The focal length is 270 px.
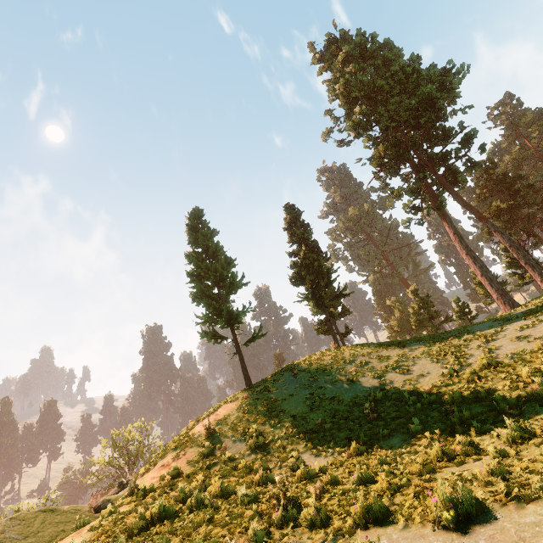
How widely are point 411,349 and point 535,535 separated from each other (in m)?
14.8

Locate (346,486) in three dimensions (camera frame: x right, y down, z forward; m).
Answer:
(1.94, 5.56, 7.02)

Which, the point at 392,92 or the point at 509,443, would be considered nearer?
the point at 509,443

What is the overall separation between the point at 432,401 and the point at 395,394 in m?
1.86

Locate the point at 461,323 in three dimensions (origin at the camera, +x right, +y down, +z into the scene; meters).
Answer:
(35.69, 9.82, 51.09)

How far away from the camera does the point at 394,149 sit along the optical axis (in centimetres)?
2806

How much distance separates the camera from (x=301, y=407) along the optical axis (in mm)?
14000

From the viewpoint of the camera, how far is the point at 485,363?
11055 millimetres

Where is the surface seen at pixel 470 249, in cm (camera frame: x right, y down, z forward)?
(2007, -218, 2739)

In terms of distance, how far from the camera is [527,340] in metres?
11.7

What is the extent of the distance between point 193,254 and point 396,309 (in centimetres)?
4183

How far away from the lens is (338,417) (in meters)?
12.4

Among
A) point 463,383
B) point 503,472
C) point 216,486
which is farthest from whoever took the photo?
point 463,383

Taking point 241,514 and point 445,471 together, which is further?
point 241,514

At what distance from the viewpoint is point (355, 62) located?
3372 cm

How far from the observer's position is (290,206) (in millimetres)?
30094

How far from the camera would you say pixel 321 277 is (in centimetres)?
2669

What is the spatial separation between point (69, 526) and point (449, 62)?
44.2 metres

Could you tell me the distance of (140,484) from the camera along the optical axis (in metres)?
9.97

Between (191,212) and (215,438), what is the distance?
18.8 m

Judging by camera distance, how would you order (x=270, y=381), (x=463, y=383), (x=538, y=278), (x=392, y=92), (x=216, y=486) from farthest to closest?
(x=392, y=92) > (x=538, y=278) > (x=270, y=381) > (x=463, y=383) > (x=216, y=486)

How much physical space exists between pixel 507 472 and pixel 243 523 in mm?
5360

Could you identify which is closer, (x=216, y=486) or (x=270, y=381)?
(x=216, y=486)
